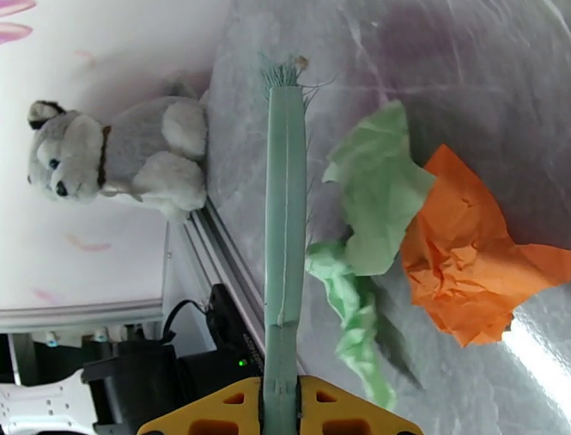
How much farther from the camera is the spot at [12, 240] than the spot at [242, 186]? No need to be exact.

Roughly 12 centimeters

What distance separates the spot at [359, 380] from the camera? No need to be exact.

Roughly 20 centimeters

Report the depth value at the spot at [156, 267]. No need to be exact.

Roughly 62 centimeters

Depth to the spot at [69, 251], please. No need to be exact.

Roughly 52 centimeters

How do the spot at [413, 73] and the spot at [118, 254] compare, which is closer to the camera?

The spot at [413, 73]

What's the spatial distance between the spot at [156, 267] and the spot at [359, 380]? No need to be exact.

Roughly 50 centimeters

